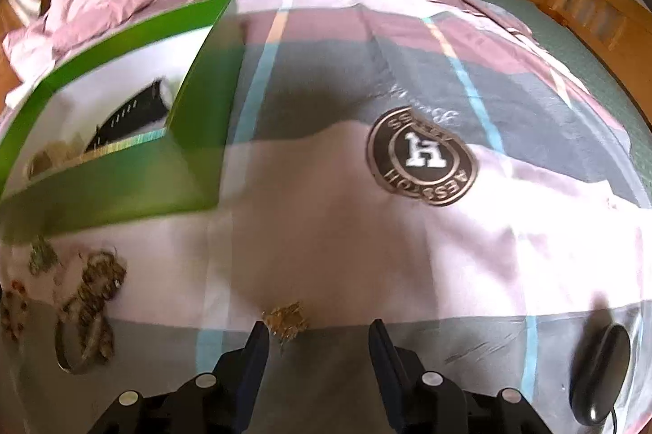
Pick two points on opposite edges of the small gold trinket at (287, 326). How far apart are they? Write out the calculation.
Physical span: about 1.7 cm
Opposite edges: (280, 307), (292, 338)
Span in the image = sqrt((292 - 280)^2 + (338 - 307)^2) = 33 px
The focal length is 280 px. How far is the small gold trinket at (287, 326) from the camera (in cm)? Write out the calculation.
Depth = focal length * physical span / span in the image = 280 * 1.7 / 33 = 14.4 cm
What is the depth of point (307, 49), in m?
0.217
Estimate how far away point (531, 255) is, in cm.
15.2
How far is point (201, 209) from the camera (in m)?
0.157
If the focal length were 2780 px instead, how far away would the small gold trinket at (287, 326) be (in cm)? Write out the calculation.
Depth = focal length * physical span / span in the image = 2780 * 1.7 / 33 = 143.2 cm
